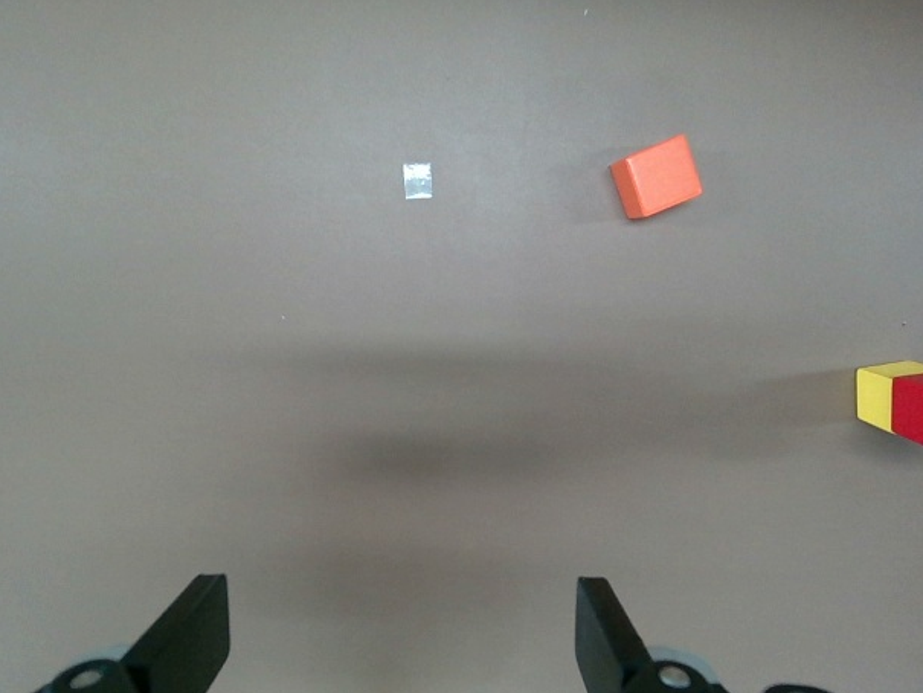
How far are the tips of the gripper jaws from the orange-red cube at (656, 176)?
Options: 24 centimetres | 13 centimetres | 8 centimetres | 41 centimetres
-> 41 centimetres
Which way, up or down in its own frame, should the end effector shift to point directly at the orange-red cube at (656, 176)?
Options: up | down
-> up
